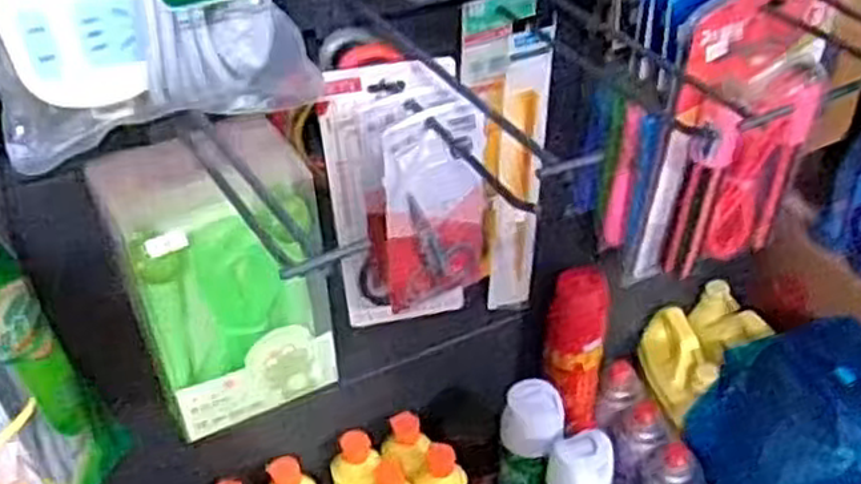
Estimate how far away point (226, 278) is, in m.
0.551
